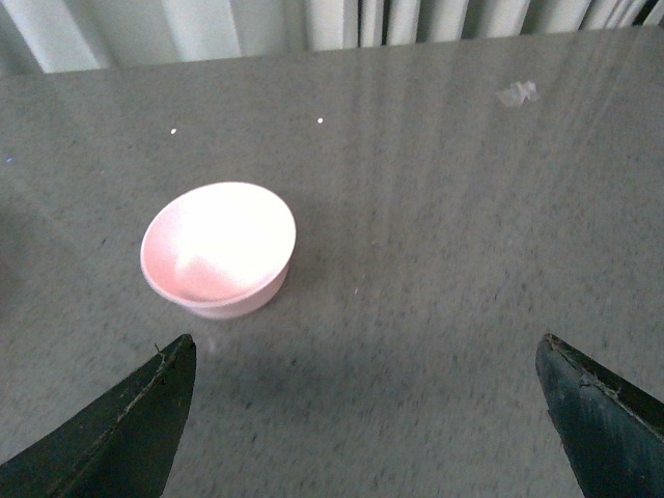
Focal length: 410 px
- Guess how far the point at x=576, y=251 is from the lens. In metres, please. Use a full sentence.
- The distance between the lens and the point at x=576, y=251 is 0.359 metres.
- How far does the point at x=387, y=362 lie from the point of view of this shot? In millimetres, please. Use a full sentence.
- In this image, the depth of the point at x=387, y=362 is roughly 296 millimetres.
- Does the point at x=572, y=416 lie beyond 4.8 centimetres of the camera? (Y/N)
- Y
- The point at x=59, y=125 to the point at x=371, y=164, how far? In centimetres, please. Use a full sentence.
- The point at x=59, y=125 and the point at x=371, y=164 are 35.7 centimetres apart.
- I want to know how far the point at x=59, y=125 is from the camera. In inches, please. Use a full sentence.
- From where the picture was taken, the point at x=59, y=125 is about 18.3 inches away.
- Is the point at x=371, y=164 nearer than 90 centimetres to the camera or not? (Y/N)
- Y
